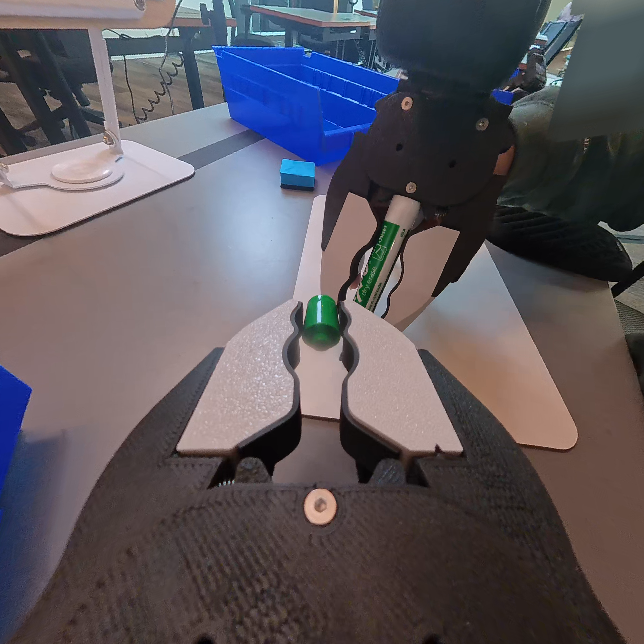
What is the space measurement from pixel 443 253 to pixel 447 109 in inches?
2.87

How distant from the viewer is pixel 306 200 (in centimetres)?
37.7

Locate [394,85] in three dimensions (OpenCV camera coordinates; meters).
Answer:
(0.130, -0.424, 0.485)

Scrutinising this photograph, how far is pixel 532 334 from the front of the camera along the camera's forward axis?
10.30 inches

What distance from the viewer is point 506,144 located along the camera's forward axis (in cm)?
13.9

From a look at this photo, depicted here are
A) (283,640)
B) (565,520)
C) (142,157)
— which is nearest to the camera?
(283,640)

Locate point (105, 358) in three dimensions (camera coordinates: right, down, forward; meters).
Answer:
(-0.159, 0.026, 0.198)

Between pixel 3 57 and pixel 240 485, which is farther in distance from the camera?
pixel 3 57

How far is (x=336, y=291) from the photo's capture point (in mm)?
189

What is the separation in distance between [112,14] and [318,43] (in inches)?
147.07

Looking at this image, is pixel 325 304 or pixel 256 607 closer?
pixel 256 607

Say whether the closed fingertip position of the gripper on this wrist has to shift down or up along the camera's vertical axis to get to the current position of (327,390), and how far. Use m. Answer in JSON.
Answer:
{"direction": "down", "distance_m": 0.060}

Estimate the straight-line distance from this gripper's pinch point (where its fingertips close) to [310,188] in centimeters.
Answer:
32.0

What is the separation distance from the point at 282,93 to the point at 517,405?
0.513m

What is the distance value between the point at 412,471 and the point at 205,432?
51mm

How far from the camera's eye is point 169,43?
1.521 metres

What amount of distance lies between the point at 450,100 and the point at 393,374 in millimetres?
148

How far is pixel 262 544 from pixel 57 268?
0.319 m

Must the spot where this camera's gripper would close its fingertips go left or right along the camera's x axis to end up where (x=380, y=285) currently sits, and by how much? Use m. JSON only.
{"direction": "right", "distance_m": 0.039}

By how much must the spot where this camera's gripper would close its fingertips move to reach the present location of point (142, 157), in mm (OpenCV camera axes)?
(-262, -231, 250)

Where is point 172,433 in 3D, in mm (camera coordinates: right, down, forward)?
(-37, 27, 67)

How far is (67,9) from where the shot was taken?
0.767 ft

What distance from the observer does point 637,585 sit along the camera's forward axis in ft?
0.490

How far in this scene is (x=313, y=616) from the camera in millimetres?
38

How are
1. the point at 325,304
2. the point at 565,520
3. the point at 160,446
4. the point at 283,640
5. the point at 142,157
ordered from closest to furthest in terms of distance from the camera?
the point at 283,640, the point at 160,446, the point at 325,304, the point at 565,520, the point at 142,157

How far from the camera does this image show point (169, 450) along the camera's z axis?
63 millimetres
